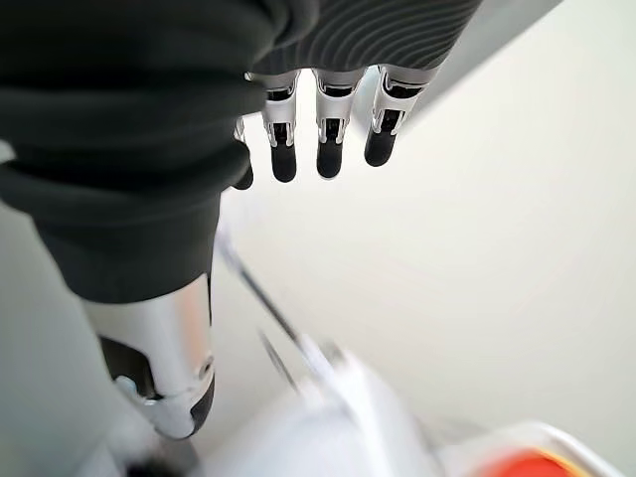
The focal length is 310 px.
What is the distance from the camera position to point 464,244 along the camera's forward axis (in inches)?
22.43

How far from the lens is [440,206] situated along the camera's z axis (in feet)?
1.890

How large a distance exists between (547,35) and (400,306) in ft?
2.013

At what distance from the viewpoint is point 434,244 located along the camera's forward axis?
22.40 inches

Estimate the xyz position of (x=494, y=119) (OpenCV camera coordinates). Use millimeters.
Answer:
(351, -235, 591)

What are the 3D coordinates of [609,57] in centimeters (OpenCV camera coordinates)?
(59.5, -37.1, 60.3)

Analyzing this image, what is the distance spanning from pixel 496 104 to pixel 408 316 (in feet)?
1.448

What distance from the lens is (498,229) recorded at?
0.573 m

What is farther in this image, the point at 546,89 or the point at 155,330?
the point at 546,89

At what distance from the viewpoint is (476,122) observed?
1.937ft

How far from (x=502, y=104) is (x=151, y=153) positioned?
0.717 m

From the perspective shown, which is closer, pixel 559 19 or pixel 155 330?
pixel 155 330

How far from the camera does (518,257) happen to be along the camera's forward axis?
568mm

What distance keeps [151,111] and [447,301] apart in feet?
1.942

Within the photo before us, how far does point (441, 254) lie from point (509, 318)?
163mm

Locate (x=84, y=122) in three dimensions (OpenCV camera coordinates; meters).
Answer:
(-0.032, -0.017, 0.044)

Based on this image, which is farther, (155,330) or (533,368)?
(533,368)

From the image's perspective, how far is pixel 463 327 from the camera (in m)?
0.552

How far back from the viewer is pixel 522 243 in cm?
57.1

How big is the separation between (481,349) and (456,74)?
1.709ft

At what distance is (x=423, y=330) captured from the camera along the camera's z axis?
55.0cm
